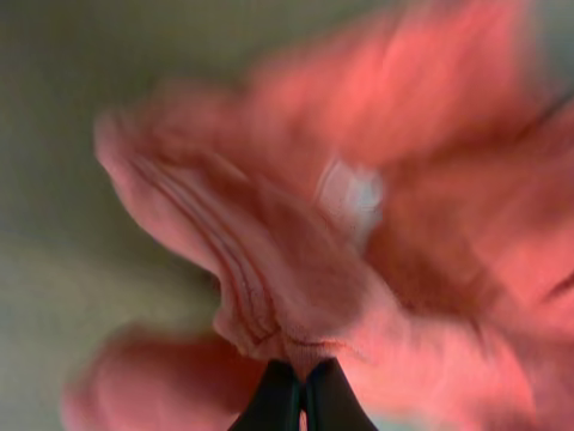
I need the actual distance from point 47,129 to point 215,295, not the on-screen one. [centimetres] 14 centimetres.
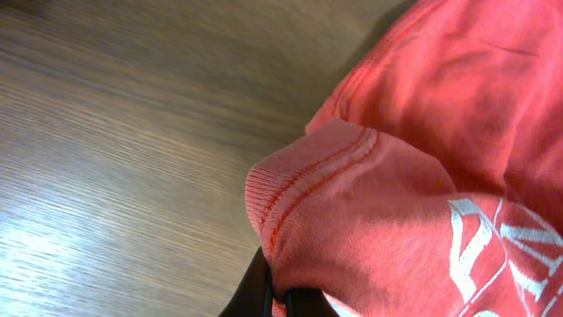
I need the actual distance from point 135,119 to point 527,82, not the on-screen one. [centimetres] 25 centimetres.
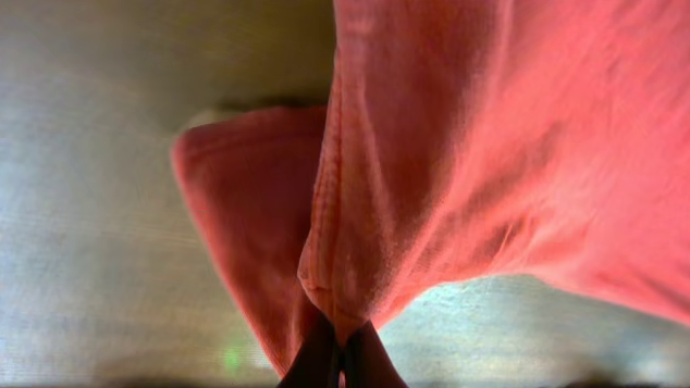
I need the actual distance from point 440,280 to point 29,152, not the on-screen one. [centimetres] 24 centimetres.
